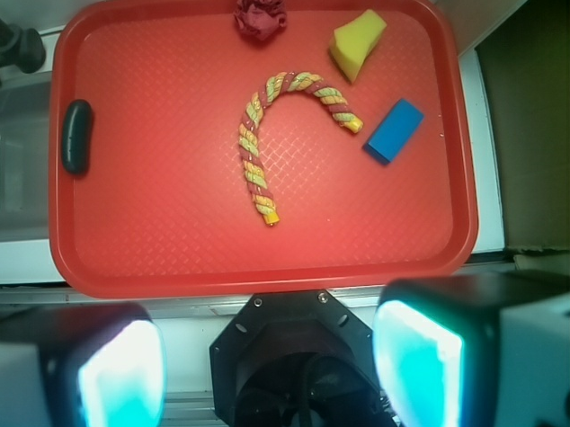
> The point at [114, 258] is how far from the point at [246, 159], in centimeters?
16.4
> At what distance from the camera does the point at [209, 268] appear, in centimeters?
28.6
> What's the distance from my viewpoint to the point at [496, 241], in centimeters?
30.7
